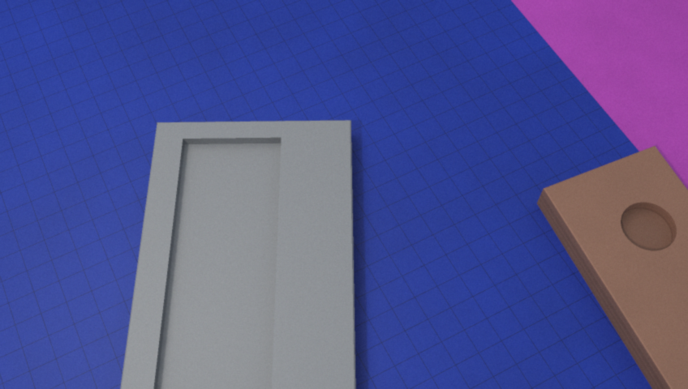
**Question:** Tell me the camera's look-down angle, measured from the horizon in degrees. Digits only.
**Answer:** 60

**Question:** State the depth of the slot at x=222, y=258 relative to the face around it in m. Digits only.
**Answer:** 0.004

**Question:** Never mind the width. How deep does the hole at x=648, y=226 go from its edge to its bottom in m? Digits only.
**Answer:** 0.005

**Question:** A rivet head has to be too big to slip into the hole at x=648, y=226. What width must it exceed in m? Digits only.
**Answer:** 0.020

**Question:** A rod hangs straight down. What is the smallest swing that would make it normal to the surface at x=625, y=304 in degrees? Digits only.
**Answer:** 0

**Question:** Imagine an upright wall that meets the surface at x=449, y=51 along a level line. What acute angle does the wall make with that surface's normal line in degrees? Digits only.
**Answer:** 0

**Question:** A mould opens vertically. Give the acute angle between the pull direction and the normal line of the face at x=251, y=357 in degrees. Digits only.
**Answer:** 0

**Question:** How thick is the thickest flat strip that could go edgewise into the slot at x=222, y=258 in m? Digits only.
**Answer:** 0.039

